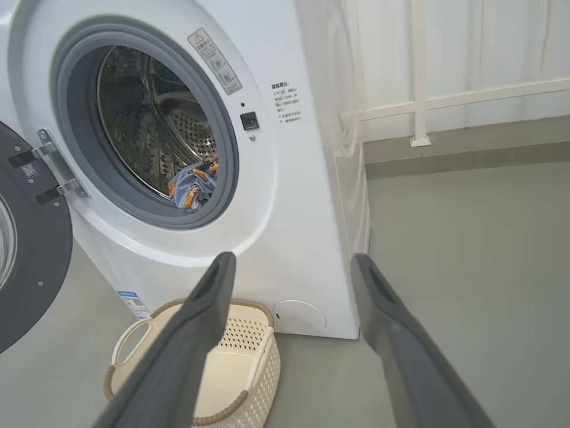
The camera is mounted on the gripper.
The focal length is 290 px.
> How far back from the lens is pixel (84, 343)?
73.8 centimetres
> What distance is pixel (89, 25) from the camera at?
35.8 centimetres
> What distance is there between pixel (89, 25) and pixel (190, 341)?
45.7 centimetres
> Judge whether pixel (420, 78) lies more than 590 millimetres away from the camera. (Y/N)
Y
